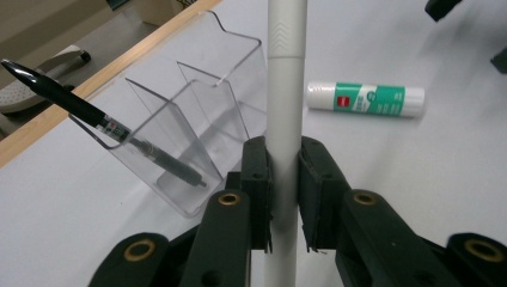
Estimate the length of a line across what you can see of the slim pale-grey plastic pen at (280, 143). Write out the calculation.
Real size ≈ 1.2 cm
Edges: (265, 143), (300, 143)
Apparent size = 300 − 265 = 35 px
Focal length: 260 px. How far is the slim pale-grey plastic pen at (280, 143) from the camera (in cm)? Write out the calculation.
Depth = focal length × real size / apparent size = 260 × 1.2 / 35 = 8.9 cm
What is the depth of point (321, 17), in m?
0.355
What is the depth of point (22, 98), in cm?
142.0
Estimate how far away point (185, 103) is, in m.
0.157
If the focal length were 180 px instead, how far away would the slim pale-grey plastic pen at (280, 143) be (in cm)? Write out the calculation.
Depth = focal length × real size / apparent size = 180 × 1.2 / 35 = 6.2 cm
